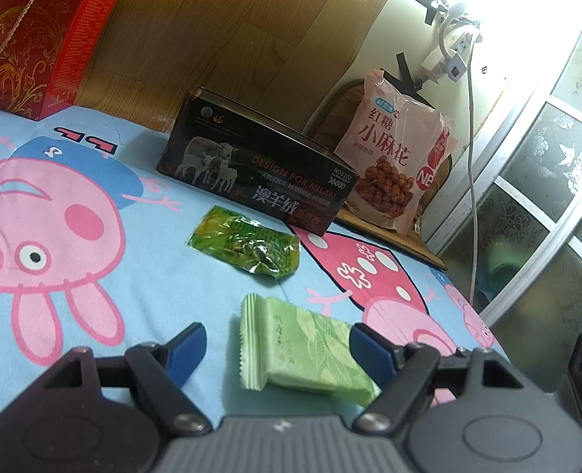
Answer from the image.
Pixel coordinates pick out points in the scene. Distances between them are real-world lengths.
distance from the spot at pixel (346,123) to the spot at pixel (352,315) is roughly 36 cm
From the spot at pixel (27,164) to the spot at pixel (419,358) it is 28 cm.
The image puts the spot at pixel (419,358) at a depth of 9 cm.
